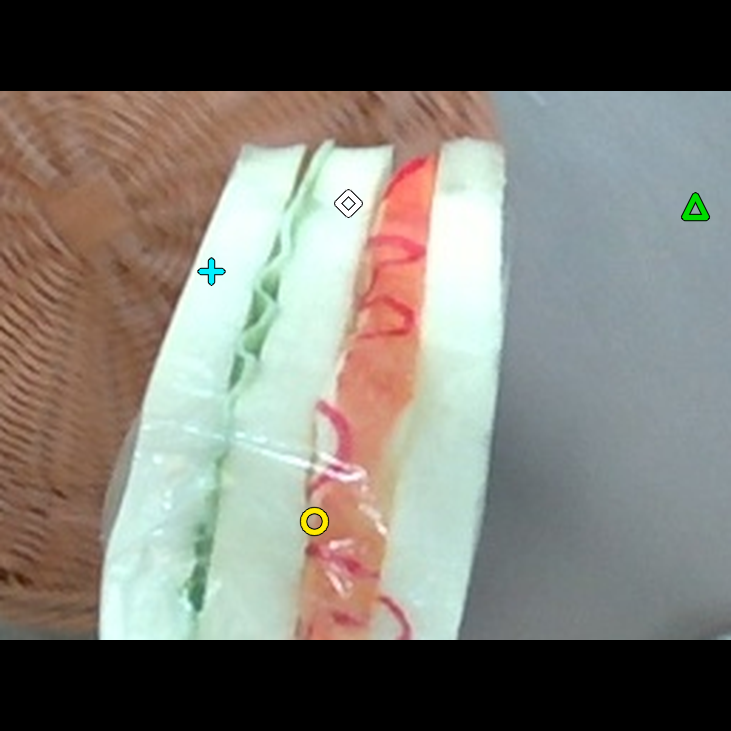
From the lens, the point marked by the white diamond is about 0.193 m away.
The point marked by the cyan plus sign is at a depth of 0.185 m.
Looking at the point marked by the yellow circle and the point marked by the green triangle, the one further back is the point marked by the green triangle.
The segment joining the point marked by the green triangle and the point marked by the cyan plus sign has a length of 0.269 m.
